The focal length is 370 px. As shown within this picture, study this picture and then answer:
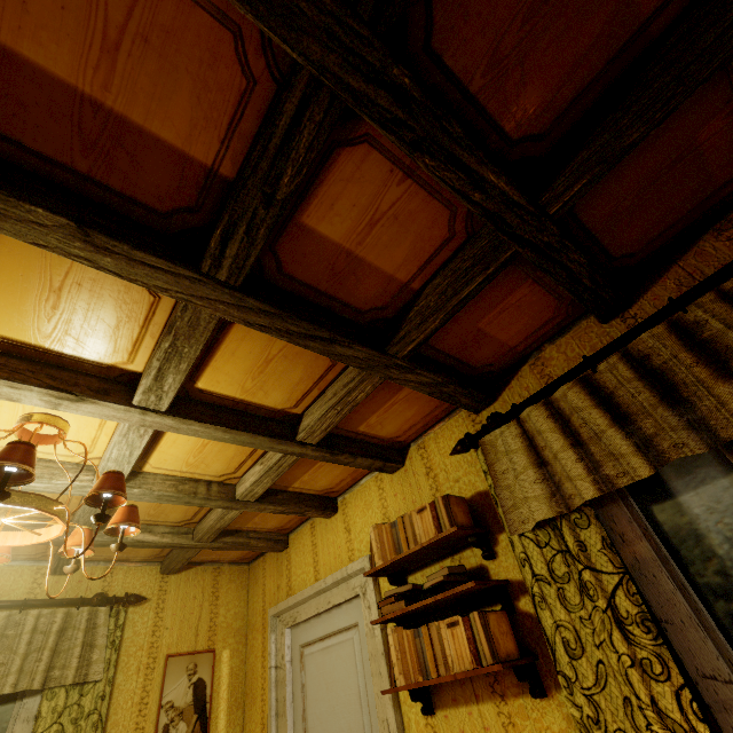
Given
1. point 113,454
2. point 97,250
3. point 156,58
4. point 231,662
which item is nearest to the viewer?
point 156,58

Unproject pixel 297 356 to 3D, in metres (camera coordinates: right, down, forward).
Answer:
(-0.34, -0.05, 1.81)

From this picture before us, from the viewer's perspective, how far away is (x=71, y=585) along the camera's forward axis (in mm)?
3086

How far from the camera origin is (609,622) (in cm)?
134

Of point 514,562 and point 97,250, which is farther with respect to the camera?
point 514,562

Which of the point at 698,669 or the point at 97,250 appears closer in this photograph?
the point at 97,250

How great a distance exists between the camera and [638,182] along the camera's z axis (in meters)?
1.43

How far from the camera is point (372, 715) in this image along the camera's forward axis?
227 centimetres

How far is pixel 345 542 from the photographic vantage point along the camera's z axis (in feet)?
9.52

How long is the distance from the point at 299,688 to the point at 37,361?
3.00 metres

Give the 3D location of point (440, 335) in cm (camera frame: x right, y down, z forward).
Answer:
(38, -16, 188)

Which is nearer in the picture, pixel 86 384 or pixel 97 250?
pixel 97 250

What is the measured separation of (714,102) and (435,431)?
6.49 ft

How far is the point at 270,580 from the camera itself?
360 cm

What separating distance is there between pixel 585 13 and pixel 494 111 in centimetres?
30

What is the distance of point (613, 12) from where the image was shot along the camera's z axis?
1.02m

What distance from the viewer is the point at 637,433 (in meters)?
1.41

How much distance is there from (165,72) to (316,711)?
368 centimetres

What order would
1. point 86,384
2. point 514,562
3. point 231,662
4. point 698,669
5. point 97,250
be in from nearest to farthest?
point 97,250
point 698,669
point 86,384
point 514,562
point 231,662

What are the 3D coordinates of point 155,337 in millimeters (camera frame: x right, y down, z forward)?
(-909, -126, 1576)

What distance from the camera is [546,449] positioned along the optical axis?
5.47ft

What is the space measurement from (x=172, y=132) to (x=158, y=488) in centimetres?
209

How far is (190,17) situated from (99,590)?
407cm
